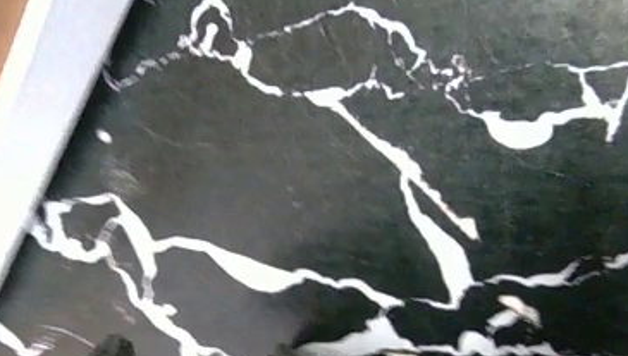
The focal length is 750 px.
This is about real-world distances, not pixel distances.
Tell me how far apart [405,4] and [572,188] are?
36 mm

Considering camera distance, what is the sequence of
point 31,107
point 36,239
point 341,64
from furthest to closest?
1. point 36,239
2. point 31,107
3. point 341,64

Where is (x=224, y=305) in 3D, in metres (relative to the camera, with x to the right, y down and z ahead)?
(-0.019, 0.027, 0.154)

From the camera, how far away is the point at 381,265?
0.130m

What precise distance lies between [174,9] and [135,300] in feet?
0.222

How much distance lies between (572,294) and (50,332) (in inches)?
5.52

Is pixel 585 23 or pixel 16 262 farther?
pixel 16 262

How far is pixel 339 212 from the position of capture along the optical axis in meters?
0.132

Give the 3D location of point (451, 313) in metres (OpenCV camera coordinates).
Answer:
(0.022, 0.022, 0.124)

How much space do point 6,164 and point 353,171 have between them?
82mm

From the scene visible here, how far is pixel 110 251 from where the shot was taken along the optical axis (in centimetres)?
17.2

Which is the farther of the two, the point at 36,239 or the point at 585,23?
the point at 36,239

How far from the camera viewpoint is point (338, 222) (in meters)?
0.133

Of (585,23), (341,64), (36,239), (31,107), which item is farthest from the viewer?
(36,239)

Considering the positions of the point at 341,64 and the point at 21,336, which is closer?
the point at 341,64

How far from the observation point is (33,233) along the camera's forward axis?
18.9 cm

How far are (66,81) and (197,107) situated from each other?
2.8cm

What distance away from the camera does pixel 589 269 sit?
0.362 feet

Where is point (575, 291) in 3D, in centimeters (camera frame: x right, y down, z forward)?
(3.7, 1.7, 11.2)

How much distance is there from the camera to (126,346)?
0.519 ft

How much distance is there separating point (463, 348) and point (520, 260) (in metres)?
0.019

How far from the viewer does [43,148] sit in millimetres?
163

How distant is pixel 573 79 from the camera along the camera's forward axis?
0.106 metres
